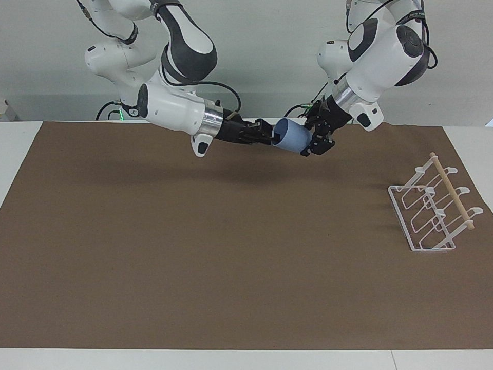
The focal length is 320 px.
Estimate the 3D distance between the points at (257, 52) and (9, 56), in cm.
130.2
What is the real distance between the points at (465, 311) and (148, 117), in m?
0.95
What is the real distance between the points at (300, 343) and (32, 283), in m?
0.73
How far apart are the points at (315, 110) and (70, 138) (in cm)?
89.6
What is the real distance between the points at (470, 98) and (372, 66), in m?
1.87
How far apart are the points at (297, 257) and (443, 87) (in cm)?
167.6
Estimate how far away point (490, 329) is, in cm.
82.2
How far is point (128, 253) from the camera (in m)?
0.92
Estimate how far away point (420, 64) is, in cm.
67.4
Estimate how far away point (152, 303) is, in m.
0.84
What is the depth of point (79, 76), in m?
1.76
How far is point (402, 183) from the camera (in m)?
1.07
